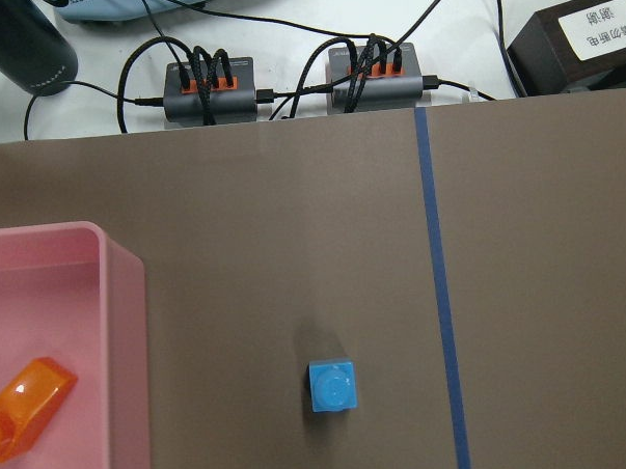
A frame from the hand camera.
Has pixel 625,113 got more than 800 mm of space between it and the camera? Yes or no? no
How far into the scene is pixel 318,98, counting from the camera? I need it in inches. around 20.7 in
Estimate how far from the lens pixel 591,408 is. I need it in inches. around 14.8 in
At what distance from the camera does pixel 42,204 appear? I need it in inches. around 15.6 in
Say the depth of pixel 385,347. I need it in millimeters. around 383 mm
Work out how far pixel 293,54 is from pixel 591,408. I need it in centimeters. around 44.6 cm
